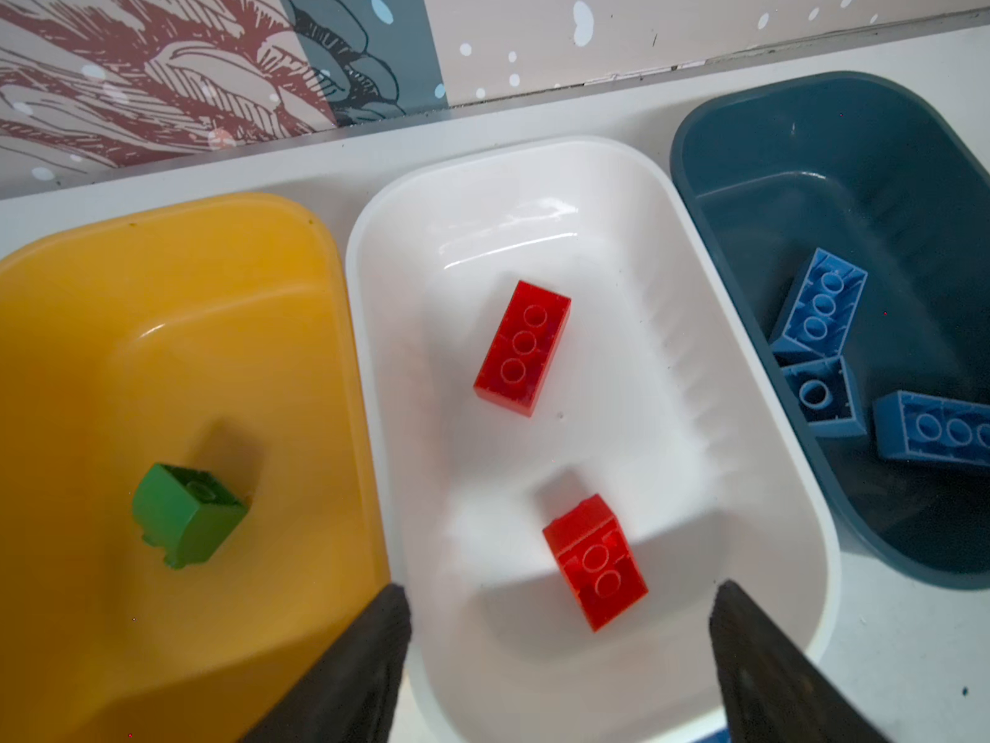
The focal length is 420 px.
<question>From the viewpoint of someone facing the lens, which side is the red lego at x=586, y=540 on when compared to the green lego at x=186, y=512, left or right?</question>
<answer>Left.</answer>
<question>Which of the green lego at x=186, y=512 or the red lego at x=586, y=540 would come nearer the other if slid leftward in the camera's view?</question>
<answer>The red lego.</answer>
